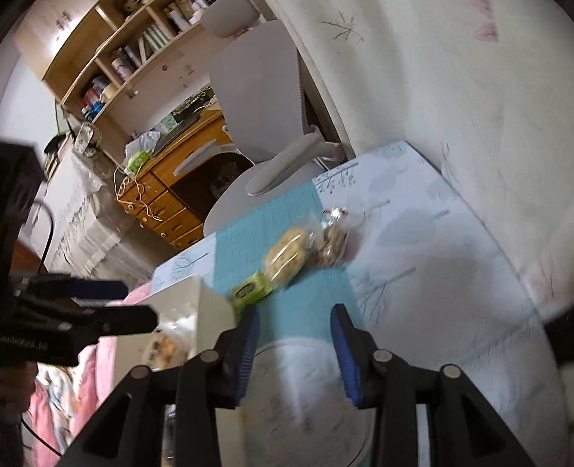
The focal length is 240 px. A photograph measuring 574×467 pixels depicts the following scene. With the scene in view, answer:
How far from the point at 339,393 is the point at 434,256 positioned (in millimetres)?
201

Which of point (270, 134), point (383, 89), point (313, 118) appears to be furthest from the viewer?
point (270, 134)

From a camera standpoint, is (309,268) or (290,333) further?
(309,268)

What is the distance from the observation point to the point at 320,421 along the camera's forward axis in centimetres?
20.6

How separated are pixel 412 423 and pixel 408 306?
8.90 inches

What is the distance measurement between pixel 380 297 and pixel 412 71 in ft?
1.053

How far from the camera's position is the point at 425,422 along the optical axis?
153 millimetres

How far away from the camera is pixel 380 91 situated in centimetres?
32.9

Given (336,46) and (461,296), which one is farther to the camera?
(336,46)

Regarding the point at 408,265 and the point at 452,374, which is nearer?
the point at 452,374

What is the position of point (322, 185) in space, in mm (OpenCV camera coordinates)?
(65, -88, 431)

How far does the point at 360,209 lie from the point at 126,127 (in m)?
1.759

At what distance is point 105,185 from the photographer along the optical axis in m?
1.169

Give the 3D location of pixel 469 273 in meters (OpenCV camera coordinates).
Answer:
(0.217, 0.044, 0.222)

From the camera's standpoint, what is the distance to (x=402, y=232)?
30.1 cm

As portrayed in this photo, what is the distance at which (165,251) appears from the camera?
4.971 feet

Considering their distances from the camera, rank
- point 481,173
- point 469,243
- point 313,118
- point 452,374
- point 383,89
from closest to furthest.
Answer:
point 452,374, point 481,173, point 469,243, point 383,89, point 313,118

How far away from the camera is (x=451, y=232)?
26.3 centimetres

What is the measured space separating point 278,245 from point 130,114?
1.660m

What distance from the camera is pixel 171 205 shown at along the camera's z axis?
1.261 metres

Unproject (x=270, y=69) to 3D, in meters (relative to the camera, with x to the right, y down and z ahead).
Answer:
(-0.052, -0.477, 0.576)

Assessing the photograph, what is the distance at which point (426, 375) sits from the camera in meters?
0.066

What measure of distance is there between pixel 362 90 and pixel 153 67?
4.828ft
